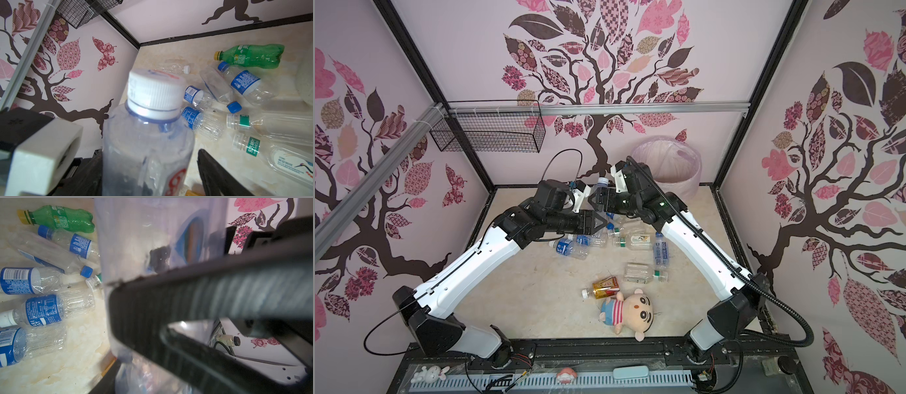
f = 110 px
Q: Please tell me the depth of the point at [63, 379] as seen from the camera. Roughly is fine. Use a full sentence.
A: The photo places the point at [63, 379] at a depth of 266 mm.
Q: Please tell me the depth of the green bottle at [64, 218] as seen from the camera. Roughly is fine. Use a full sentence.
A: The photo places the green bottle at [64, 218] at a depth of 299 mm.
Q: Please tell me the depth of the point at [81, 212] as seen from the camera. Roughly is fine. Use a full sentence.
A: The photo places the point at [81, 212] at a depth of 329 mm.
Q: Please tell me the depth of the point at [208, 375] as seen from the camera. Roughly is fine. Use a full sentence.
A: The photo places the point at [208, 375] at a depth of 29 mm.
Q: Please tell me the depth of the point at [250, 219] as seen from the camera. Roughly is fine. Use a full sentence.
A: The photo places the point at [250, 219] at a depth of 458 mm.
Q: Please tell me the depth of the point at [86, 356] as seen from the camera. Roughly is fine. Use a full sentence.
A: The photo places the point at [86, 356] at a depth of 299 mm.
